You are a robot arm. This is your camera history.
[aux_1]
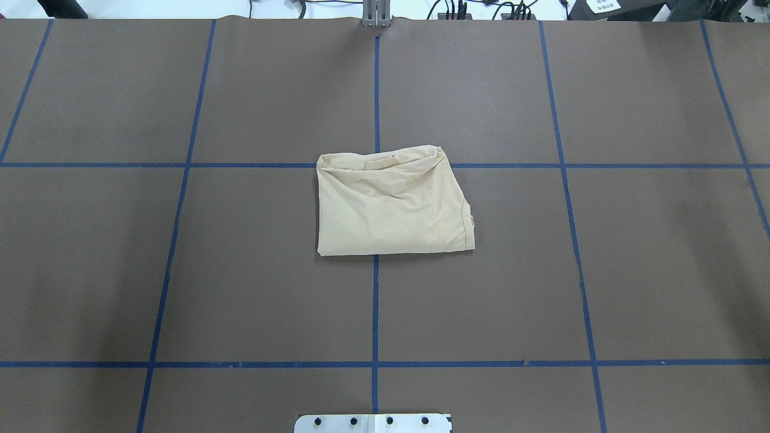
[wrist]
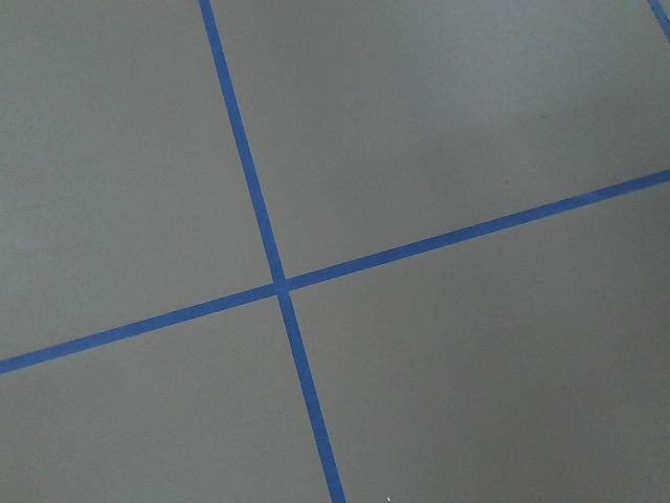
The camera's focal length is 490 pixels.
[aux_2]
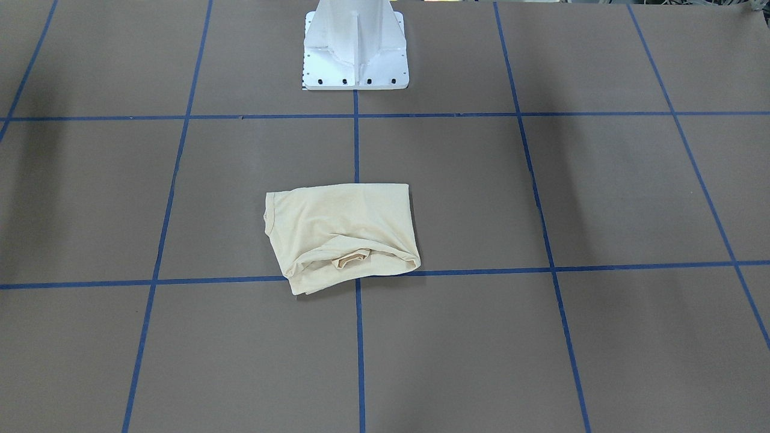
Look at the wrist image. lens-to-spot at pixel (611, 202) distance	40.2 cm
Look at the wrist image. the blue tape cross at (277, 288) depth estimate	38.9 cm
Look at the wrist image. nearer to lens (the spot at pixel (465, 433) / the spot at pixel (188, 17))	the spot at pixel (465, 433)
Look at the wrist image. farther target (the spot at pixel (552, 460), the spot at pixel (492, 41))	the spot at pixel (492, 41)
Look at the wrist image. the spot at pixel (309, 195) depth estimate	40.7 cm
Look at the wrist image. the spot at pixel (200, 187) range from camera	40.9 cm
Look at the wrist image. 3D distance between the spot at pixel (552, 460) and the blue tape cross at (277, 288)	24.3 cm
